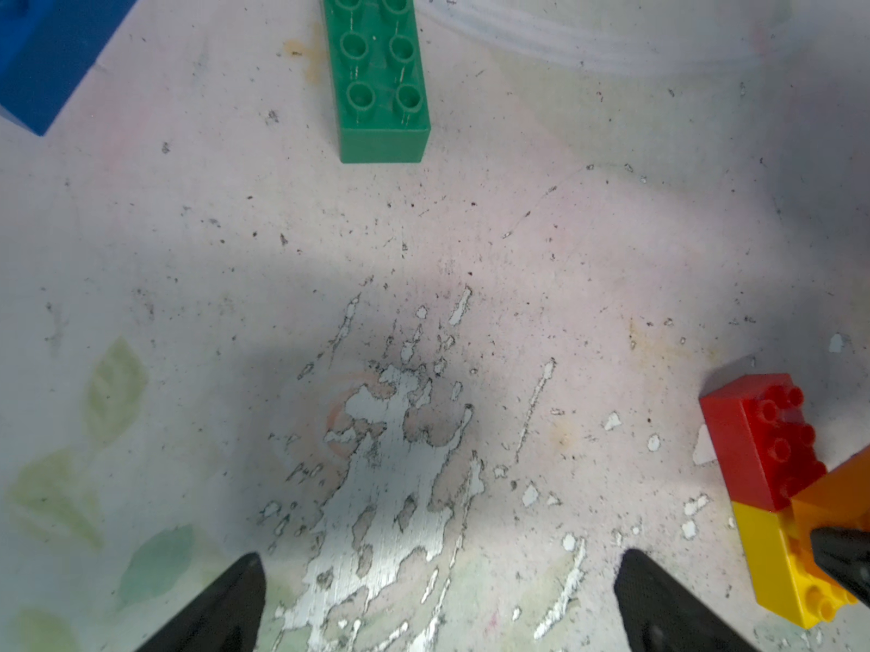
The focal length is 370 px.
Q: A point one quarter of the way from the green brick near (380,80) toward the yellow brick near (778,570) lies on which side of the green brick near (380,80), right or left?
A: right
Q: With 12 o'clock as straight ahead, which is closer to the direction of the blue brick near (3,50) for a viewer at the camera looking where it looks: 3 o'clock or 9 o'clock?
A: 9 o'clock
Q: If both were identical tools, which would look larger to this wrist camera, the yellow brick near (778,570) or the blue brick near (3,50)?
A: the blue brick
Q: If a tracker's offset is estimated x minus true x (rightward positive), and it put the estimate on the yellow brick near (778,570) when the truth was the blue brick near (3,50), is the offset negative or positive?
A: positive
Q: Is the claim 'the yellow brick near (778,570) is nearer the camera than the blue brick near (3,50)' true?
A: no
